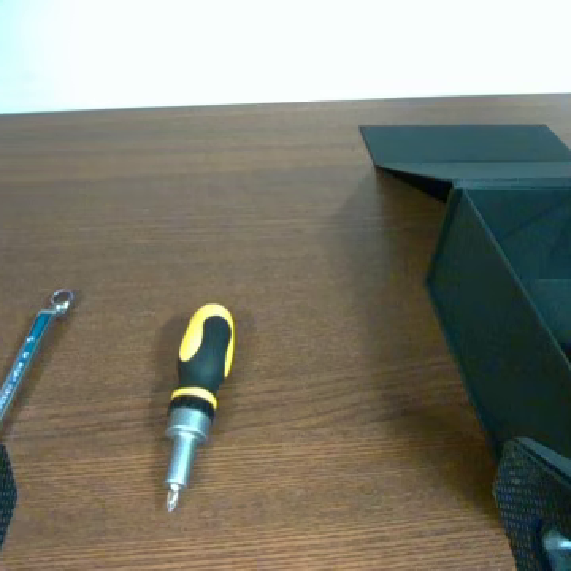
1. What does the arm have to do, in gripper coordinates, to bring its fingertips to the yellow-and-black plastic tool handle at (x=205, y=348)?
left by 2.8 centimetres, down by 8.2 centimetres and forward by 16.8 centimetres
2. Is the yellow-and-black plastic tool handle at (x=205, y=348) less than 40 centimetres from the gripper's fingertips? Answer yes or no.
yes
